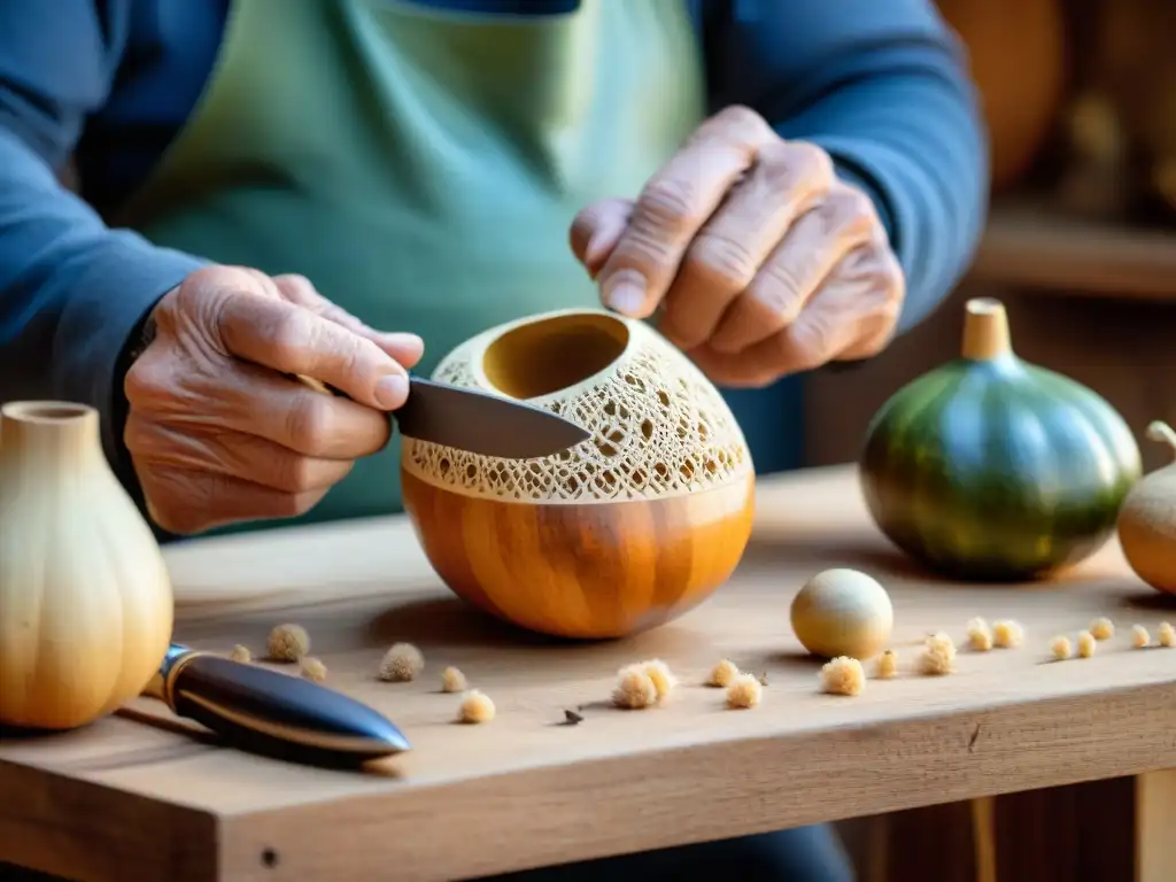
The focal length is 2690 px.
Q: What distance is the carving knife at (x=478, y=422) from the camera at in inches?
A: About 37.4 inches.
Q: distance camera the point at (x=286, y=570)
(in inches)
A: I'd estimate 42.9 inches.
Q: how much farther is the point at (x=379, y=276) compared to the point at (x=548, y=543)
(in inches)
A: Just about 13.7 inches.
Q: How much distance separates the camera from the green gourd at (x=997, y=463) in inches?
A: Roughly 41.0 inches from the viewpoint.
